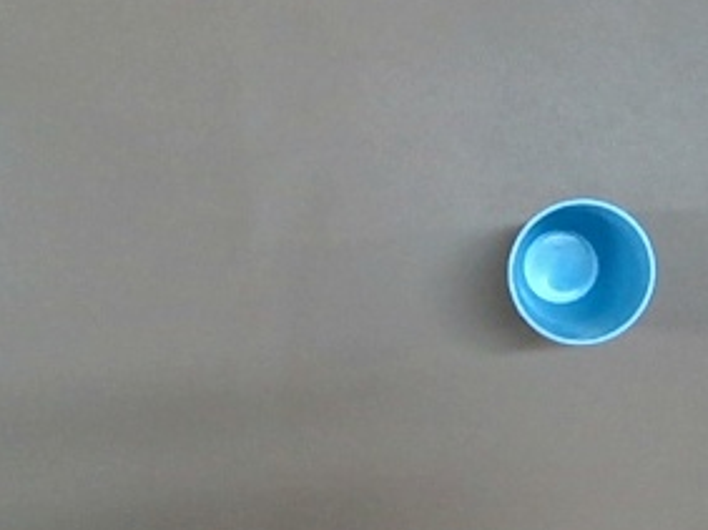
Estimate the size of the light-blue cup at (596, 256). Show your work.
Physical size ≈ 9.4 cm
Opposite edges: (529, 324), (634, 219)
Size in pixels = √((634 − 529)² + (324 − 219)²) = 148 px
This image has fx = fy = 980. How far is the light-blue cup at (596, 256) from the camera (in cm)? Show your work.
Distance from the camera = focal length × physical size / size in pixels = 980 × 9.4 / 148 = 62.2 cm
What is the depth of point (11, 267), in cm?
63.6
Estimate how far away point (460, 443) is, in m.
0.64
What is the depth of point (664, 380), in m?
0.64
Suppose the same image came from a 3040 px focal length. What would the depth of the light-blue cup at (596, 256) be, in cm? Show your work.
Distance from the camera = focal length × physical size / size in pixels = 3040 × 9.4 / 148 = 193.1 cm
